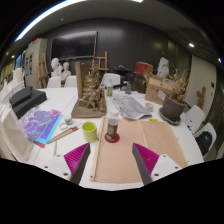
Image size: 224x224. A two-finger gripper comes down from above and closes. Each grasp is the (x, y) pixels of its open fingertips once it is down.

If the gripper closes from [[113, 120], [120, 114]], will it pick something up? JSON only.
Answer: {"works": true}

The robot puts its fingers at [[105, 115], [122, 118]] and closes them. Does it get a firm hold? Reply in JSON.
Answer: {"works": true}

